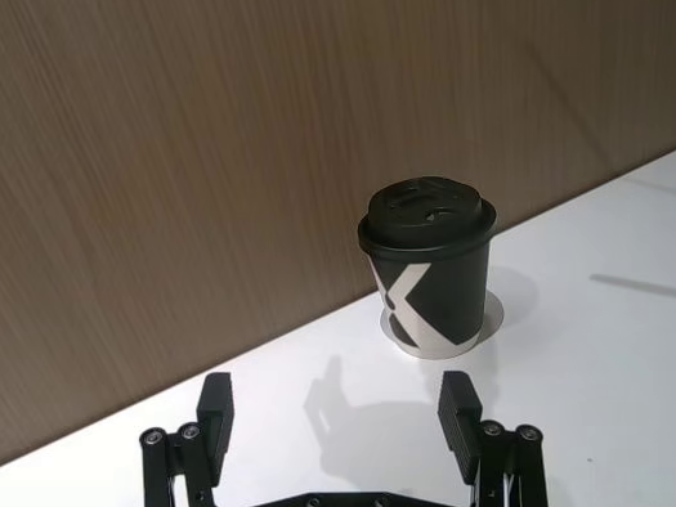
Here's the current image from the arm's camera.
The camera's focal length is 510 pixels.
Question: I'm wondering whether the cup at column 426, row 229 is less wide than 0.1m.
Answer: yes

